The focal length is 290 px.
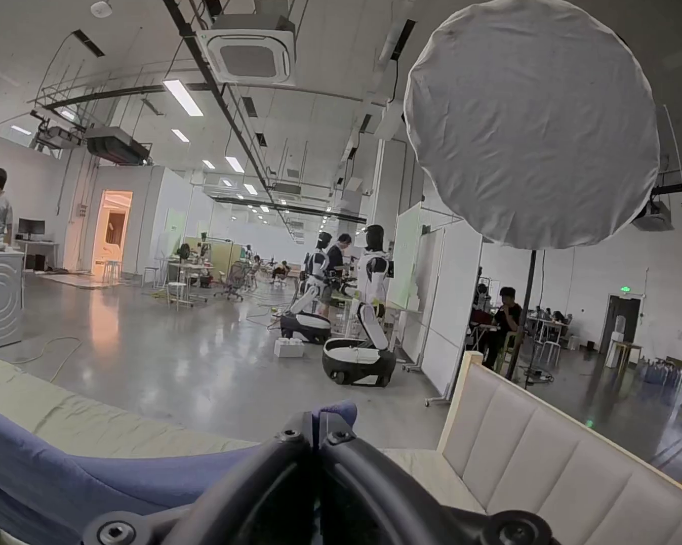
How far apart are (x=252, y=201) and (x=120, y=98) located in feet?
14.661

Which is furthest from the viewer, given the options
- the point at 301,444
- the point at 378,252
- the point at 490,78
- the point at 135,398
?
the point at 378,252

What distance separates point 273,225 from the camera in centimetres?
704.3

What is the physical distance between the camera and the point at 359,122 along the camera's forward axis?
595.0 cm

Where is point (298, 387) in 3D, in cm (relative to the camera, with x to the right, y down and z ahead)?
(-37.0, 102.5, 239.5)

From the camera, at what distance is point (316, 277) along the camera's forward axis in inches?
151.54

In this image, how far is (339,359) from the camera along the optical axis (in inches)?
102.48

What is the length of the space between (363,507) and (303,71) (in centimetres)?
624.4

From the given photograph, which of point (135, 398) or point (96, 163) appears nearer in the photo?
point (135, 398)

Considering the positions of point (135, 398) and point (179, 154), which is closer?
point (135, 398)

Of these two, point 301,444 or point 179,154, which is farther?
point 179,154

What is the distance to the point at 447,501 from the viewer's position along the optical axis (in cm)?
60.2

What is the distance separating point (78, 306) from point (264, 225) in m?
4.692

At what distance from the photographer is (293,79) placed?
300.2 centimetres

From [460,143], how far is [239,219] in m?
6.905

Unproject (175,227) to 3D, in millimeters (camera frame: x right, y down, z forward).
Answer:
(-4113, -1187, 6394)

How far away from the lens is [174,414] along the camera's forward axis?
5.025 ft

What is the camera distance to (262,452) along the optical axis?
7.2cm

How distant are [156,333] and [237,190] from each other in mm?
5051

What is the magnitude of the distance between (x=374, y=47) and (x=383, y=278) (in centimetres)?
403.4

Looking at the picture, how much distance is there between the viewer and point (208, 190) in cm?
693.8

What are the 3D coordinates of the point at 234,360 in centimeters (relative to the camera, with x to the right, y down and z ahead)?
(-111.7, 91.4, 277.8)

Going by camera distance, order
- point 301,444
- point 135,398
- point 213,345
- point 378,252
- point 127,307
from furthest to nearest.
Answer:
point 127,307 > point 213,345 > point 378,252 > point 135,398 > point 301,444
